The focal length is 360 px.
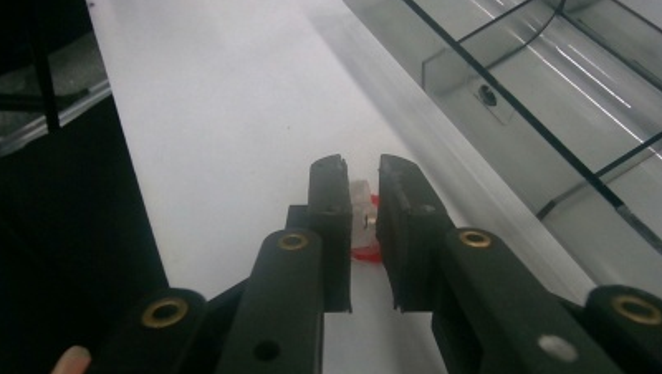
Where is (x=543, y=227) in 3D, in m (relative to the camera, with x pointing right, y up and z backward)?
(0.068, -0.013, -0.114)

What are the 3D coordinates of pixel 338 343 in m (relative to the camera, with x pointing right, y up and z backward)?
(0.002, -0.050, -0.113)

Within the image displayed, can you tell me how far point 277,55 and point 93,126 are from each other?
8.26 inches

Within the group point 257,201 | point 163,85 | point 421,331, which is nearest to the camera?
point 421,331

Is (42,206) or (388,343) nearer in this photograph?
(388,343)

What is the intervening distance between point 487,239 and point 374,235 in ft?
0.123

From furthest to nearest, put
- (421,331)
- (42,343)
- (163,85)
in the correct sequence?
(42,343) → (163,85) → (421,331)

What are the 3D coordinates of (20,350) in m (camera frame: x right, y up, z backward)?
(-0.178, -0.094, -0.207)

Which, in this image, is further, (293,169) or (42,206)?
(42,206)

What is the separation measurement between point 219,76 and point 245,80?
1.4 cm

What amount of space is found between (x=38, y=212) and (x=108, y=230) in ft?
0.185

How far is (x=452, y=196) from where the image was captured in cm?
12.4

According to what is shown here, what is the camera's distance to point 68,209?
258mm

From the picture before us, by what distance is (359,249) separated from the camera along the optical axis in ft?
0.395

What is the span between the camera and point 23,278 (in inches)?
9.23

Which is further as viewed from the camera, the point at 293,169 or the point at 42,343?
the point at 42,343

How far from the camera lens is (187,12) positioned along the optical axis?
0.193 metres

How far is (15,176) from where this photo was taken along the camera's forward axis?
0.896 feet

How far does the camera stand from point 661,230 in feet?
0.348

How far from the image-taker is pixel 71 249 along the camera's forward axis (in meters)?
0.247

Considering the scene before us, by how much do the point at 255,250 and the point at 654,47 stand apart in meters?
0.163

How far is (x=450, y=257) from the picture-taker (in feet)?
0.219

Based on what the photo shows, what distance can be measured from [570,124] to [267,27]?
0.138 m
